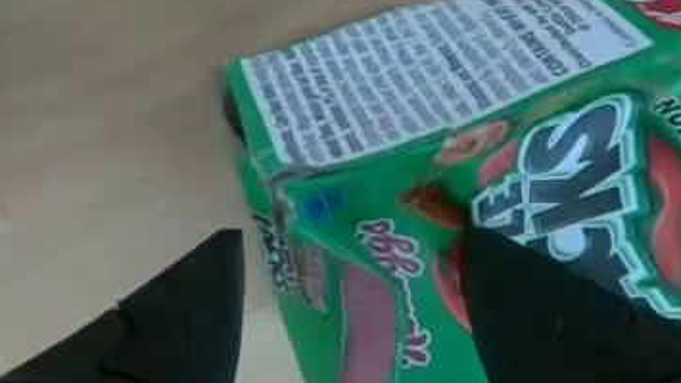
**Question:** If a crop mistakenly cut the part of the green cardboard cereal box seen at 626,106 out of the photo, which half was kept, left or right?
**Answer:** Left.

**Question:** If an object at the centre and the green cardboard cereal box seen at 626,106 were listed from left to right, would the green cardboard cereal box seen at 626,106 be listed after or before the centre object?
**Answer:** After.

